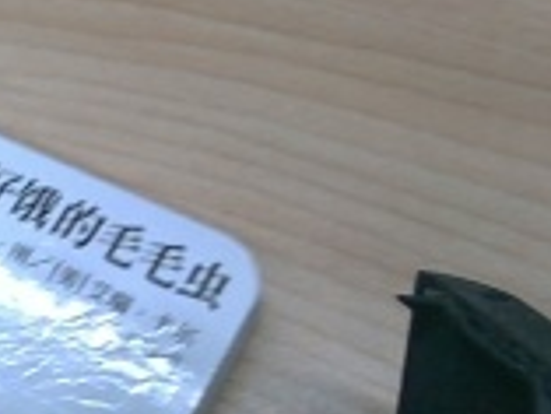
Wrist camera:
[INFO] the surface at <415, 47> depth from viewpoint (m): 0.165
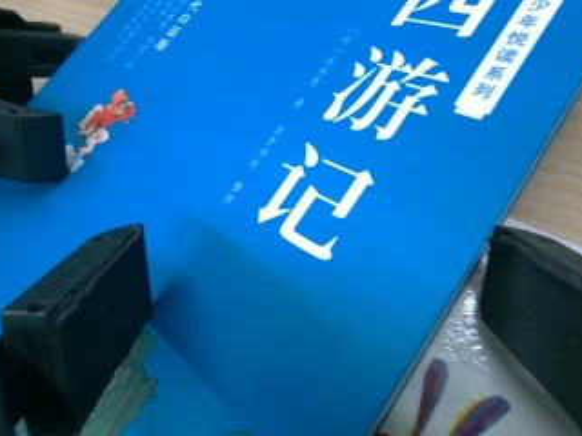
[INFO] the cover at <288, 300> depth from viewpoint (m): 0.082
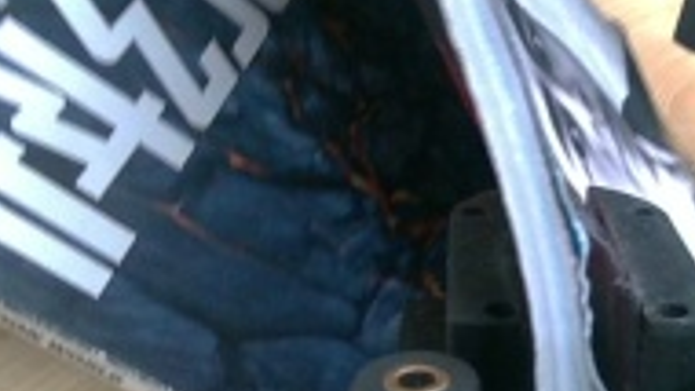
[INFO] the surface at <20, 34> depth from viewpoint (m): 0.160
